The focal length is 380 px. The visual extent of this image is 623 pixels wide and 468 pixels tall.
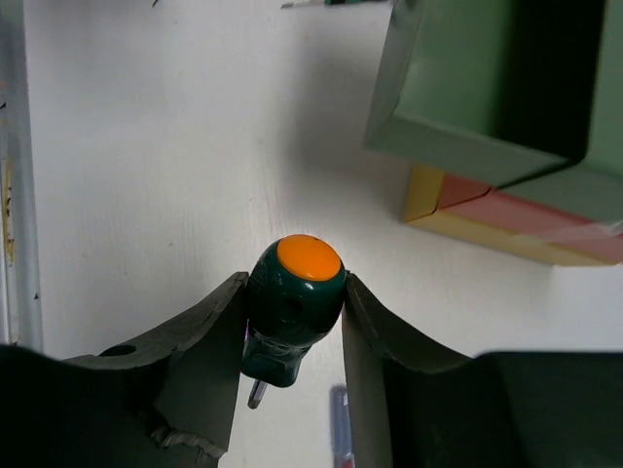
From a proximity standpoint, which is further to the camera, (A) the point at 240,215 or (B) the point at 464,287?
(B) the point at 464,287

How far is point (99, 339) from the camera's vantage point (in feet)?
1.085

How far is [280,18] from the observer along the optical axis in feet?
1.309

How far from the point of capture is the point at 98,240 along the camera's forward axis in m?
0.340

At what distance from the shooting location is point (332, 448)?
0.362 meters

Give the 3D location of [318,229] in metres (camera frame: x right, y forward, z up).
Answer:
(0.007, 0.383, 0.010)

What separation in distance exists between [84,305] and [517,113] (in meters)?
0.378

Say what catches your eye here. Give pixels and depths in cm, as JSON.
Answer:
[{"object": "orange cap", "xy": [308, 259], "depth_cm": 12.5}]

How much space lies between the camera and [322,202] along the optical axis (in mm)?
387

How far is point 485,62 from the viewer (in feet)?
0.861

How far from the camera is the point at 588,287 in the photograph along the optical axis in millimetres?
443

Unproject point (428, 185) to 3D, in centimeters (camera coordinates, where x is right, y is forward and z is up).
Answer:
(10.9, 35.4, 5.0)

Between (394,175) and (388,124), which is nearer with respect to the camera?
(388,124)

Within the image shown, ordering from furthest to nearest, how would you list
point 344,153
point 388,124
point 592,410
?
point 344,153
point 388,124
point 592,410

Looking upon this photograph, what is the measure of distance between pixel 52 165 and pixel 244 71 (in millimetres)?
200

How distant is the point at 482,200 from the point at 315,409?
242mm

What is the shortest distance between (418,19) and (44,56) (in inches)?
13.46

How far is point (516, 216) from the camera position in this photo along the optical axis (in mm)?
284
